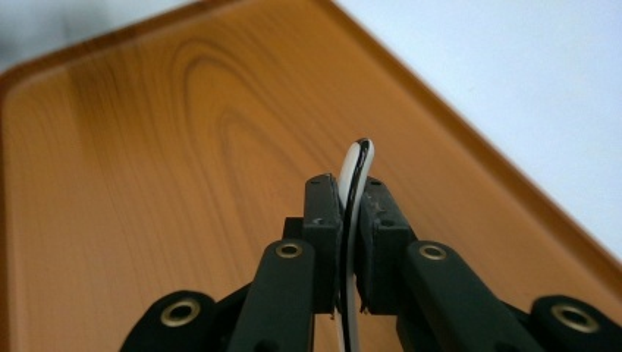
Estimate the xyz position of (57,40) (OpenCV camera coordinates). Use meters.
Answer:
(-0.225, -0.121, 0.282)

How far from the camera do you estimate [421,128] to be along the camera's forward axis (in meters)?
0.20

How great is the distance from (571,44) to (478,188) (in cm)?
15.6

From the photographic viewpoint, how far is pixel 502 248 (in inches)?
6.25

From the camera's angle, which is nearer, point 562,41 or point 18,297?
point 18,297

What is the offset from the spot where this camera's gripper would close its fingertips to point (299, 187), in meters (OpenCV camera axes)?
(-0.015, 0.000, 0.074)

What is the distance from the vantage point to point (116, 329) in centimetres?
15.3

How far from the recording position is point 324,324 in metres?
0.14

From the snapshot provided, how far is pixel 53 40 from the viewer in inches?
11.11

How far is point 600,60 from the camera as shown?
224mm

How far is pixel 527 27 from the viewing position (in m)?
0.25

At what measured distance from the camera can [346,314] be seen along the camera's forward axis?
8.4cm

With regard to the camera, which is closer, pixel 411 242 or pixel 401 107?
pixel 411 242

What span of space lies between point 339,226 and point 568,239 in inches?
5.58

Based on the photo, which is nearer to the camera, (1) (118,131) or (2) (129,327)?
(2) (129,327)

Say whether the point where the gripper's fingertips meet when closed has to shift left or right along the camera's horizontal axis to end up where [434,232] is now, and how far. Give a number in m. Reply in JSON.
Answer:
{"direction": "right", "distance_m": 0.056}

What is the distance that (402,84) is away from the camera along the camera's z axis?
217mm

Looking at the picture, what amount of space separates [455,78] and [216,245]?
0.639ft

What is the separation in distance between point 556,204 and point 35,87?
36.0cm

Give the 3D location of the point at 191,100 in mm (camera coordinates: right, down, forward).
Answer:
(-86, -54, 229)

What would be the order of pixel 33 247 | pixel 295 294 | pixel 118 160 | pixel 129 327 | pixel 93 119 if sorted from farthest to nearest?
pixel 93 119 → pixel 118 160 → pixel 33 247 → pixel 129 327 → pixel 295 294

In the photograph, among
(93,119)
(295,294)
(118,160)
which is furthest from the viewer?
(93,119)

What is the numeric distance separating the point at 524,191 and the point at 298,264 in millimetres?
154

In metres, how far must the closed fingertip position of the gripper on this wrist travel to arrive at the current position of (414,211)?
0.08

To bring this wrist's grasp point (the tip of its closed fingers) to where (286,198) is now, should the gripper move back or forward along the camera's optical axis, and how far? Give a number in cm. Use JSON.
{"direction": "forward", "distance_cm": 7.0}

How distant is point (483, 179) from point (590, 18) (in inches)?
7.38

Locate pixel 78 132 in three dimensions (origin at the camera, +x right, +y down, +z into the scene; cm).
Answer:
(-16.2, -3.0, 22.1)
